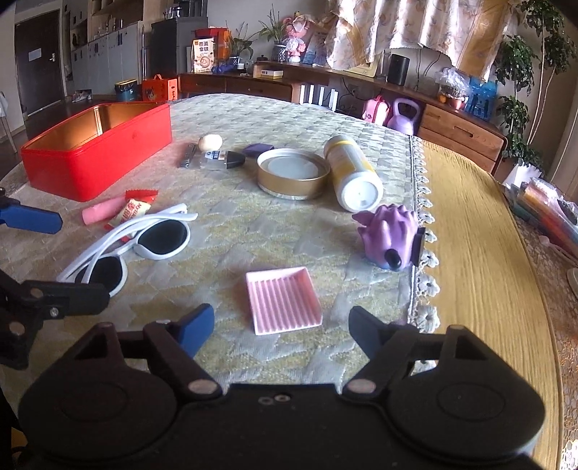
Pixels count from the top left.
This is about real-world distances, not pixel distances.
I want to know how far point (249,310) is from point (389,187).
23.6cm.
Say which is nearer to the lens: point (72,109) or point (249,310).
Point (249,310).
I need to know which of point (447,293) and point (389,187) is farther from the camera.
Point (389,187).
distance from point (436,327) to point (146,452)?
19.0cm.
